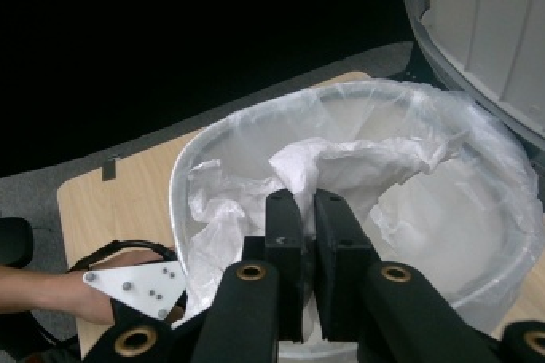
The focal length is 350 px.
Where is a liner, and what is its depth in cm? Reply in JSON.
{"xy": [480, 231], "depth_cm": 22.3}
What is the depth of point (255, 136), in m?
0.27
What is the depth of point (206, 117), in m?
1.46
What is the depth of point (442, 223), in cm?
26.6
